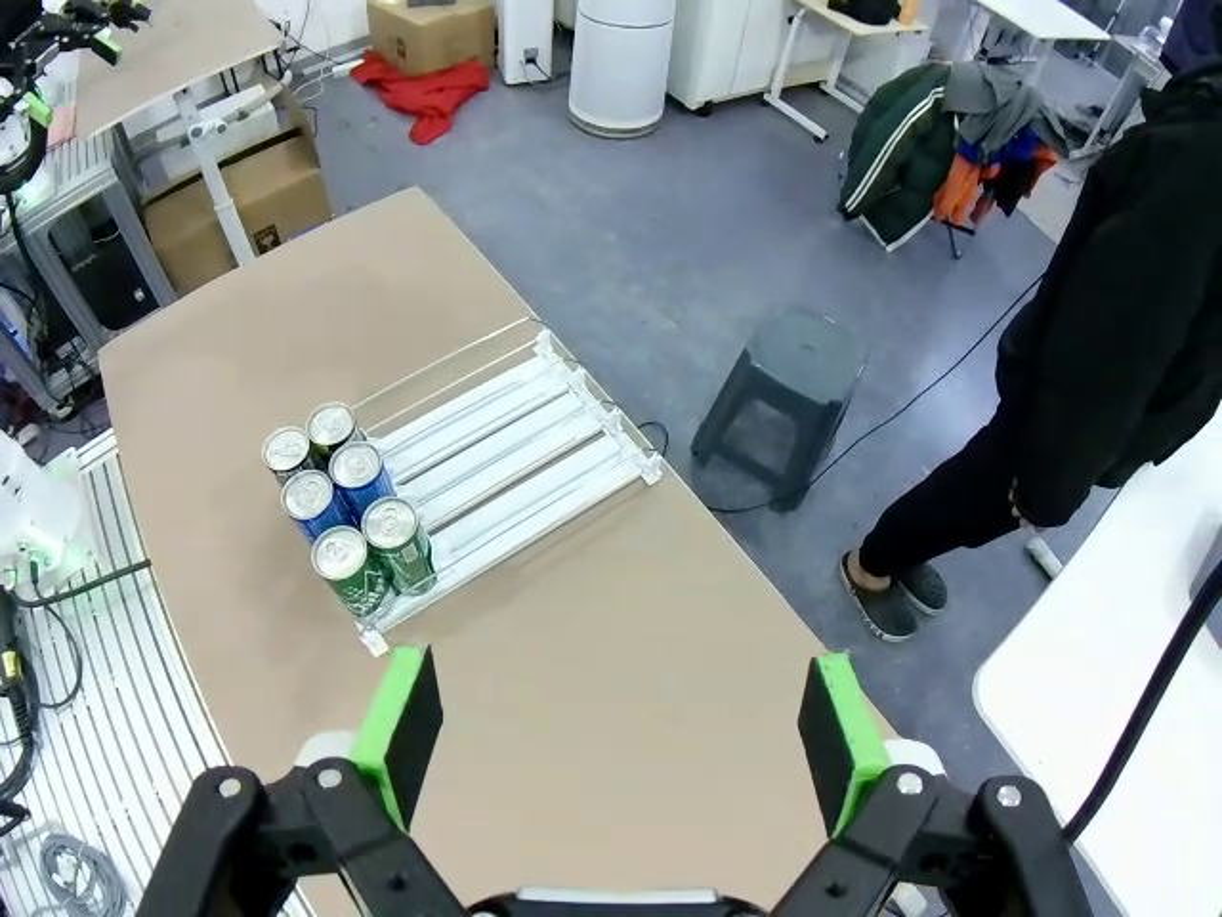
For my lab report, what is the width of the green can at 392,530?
~0.048 m
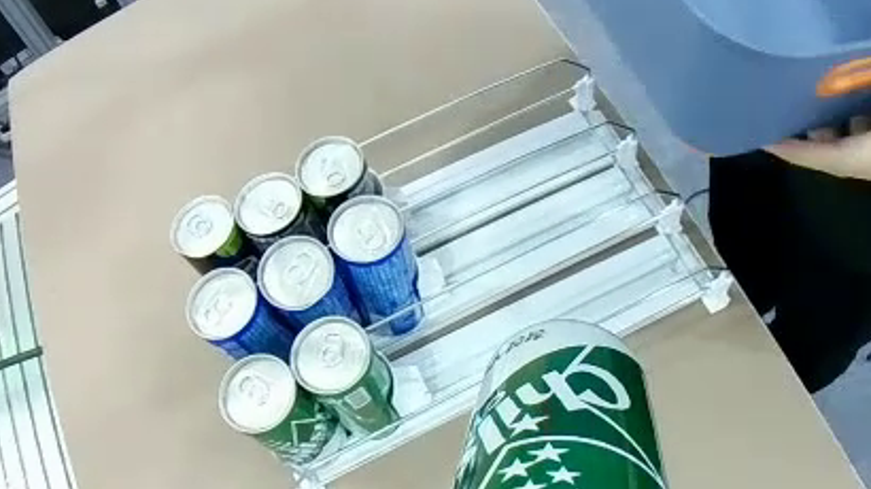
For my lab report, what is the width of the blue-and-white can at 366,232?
~0.047 m
